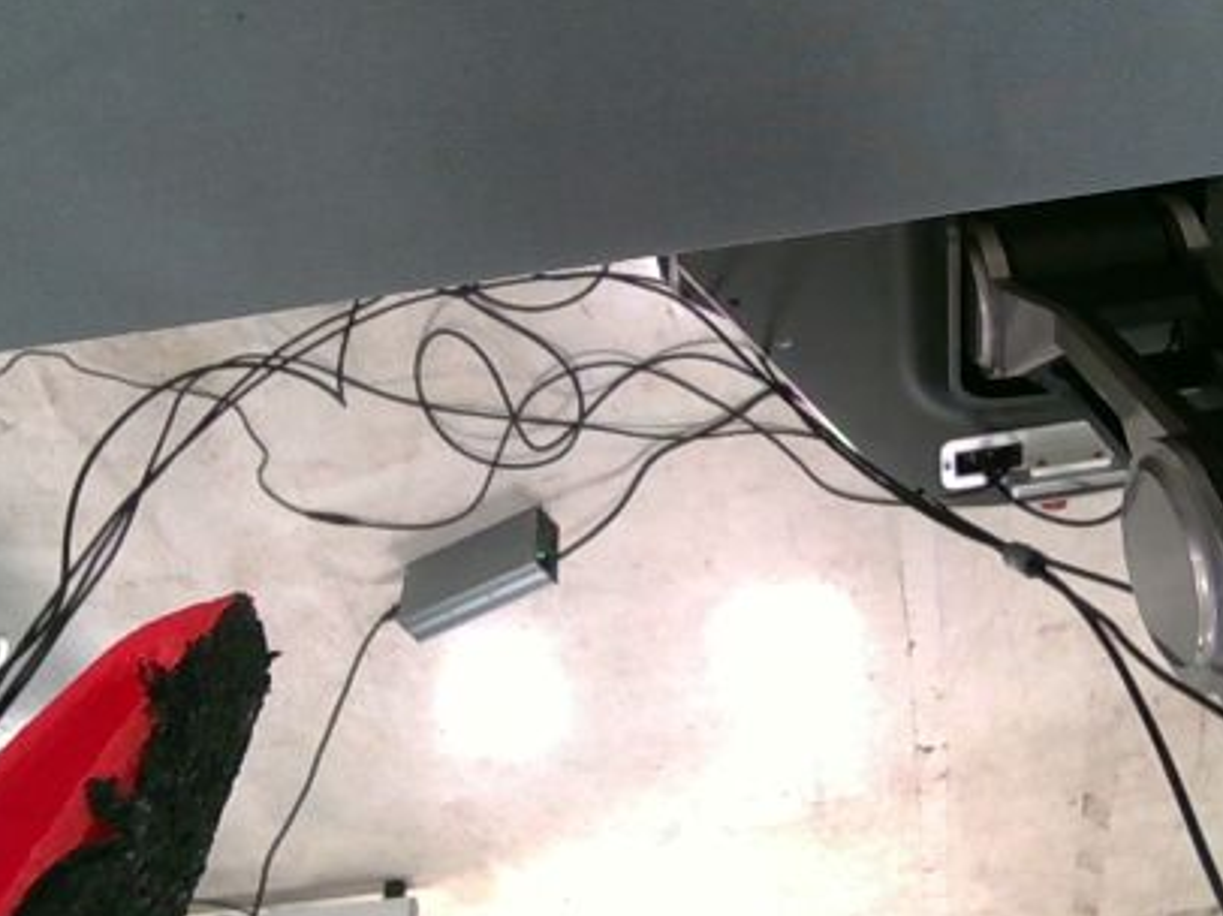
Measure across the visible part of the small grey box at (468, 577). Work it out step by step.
True size ≈ 20.8 cm
Edge pixels: (402, 607), (556, 539)
Size in pixels = √((556 − 402)² + (607 − 539)²) = 168 px
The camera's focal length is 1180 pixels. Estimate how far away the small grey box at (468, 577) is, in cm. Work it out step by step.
Distance = focal length × true size ÷ size in pixels = 1180 × 20.8 ÷ 168 = 146.1 cm
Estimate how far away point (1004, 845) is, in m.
1.935
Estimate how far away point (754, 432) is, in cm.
137.6
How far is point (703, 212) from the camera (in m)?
0.234
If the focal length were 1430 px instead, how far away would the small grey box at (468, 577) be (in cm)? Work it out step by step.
Distance = focal length × true size ÷ size in pixels = 1430 × 20.8 ÷ 168 = 177.0 cm
